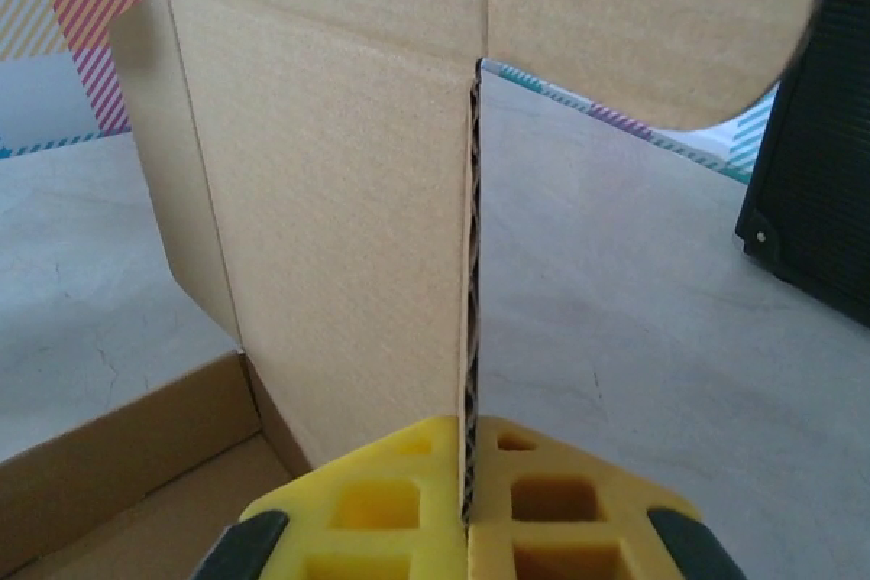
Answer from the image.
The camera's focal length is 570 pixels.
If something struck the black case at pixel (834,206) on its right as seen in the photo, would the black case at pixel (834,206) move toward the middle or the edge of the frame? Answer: The middle
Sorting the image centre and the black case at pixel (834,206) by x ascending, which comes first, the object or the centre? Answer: The centre
